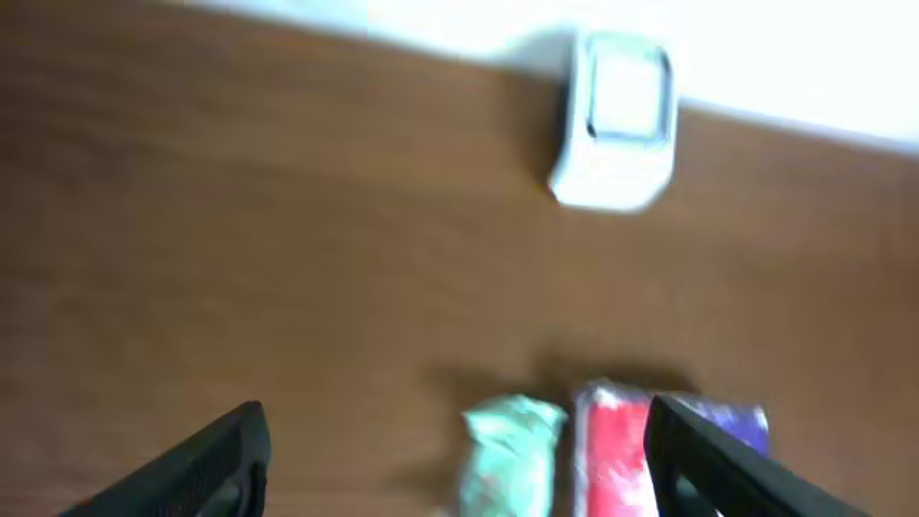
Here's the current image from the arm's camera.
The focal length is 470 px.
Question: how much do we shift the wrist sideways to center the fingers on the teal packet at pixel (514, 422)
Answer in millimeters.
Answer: Roughly 34 mm to the right.

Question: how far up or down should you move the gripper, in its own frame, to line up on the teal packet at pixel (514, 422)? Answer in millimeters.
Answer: It's 145 mm down.

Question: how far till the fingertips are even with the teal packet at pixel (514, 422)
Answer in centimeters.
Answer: Something like 14.3 cm.

